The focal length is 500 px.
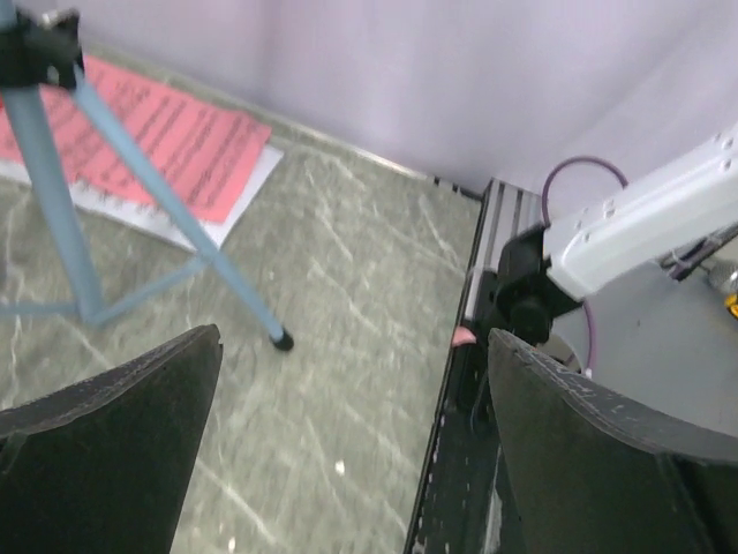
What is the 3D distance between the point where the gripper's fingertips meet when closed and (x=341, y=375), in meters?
0.36

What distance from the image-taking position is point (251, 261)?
21.81 inches

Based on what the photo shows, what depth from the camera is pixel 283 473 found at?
42.6 centimetres

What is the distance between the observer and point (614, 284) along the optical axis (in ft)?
2.23

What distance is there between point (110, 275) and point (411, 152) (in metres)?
0.46

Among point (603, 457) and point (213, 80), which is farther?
point (213, 80)

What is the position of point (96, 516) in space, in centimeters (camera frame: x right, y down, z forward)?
(-4.6, 4.0, 8.3)

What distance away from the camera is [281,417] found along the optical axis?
45.6 centimetres

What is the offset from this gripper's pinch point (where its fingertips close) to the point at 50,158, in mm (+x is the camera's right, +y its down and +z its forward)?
(-187, -90, 150)

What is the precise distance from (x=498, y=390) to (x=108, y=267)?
477mm

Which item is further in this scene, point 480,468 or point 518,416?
point 480,468

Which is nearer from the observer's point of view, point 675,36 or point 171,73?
point 675,36

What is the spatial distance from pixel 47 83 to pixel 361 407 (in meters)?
0.36

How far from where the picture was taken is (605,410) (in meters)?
0.09

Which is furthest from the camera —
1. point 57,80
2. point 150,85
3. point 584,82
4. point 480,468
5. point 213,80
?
point 213,80

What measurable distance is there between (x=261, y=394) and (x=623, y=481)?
42.6cm

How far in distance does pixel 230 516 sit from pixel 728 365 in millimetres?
636

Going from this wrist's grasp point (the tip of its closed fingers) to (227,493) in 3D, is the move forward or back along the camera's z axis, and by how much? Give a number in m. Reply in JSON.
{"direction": "forward", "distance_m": 0.256}

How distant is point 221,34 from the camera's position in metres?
0.71

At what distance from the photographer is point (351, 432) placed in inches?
18.27

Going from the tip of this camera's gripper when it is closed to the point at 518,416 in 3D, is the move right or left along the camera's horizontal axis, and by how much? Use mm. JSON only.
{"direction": "right", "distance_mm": 41}

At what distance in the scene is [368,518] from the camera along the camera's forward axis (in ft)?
1.38

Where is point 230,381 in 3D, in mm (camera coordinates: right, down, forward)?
(-129, 97, 464)

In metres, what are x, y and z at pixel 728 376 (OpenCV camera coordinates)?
(0.461, 0.128, 0.628)

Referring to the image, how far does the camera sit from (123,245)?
1.719 feet

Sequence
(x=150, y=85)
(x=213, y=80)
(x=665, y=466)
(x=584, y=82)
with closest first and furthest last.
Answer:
(x=665, y=466), (x=584, y=82), (x=150, y=85), (x=213, y=80)

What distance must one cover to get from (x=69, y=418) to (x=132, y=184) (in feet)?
1.83
